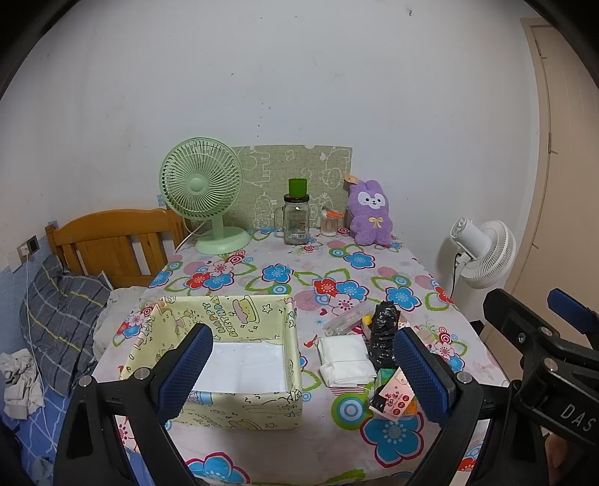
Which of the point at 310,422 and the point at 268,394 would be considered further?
the point at 310,422

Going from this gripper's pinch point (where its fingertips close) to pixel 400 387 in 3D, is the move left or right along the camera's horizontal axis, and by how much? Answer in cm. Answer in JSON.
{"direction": "right", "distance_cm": 12.3}

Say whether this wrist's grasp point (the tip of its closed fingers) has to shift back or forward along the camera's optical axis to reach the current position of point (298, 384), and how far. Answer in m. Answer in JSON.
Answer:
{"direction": "forward", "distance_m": 0.061}

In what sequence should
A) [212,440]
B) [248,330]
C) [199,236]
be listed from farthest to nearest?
[199,236]
[248,330]
[212,440]

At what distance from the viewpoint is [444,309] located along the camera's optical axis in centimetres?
41.6

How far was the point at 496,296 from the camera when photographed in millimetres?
90

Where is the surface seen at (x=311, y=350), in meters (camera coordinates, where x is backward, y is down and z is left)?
(-0.346, 0.140, -0.015)

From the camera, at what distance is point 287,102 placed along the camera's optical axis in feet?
1.957

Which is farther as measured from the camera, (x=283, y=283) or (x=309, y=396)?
(x=283, y=283)

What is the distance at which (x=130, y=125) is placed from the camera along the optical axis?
21.62 inches

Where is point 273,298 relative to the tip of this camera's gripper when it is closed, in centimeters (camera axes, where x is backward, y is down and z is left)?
(-18.1, 1.6, 3.8)

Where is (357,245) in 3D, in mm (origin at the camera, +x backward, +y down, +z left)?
(-684, -50, -169)

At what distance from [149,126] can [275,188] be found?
53.0 cm

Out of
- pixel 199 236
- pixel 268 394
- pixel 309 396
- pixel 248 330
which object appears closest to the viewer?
pixel 268 394

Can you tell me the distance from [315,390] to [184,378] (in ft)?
0.825

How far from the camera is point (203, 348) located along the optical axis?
99mm

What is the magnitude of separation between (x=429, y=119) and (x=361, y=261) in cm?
60.1

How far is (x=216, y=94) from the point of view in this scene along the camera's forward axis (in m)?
0.557

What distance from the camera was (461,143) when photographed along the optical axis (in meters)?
0.659

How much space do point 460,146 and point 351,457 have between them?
1005mm

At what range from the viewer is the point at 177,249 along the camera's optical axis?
2.227ft

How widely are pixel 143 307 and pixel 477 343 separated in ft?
2.257

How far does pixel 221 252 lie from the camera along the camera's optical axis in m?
0.632

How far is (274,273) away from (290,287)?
0.067 meters

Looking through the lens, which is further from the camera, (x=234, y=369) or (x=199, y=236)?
(x=199, y=236)

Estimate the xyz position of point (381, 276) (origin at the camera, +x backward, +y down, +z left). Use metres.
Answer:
(-0.532, 0.035, -0.191)

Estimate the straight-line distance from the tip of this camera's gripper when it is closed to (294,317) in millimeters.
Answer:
150
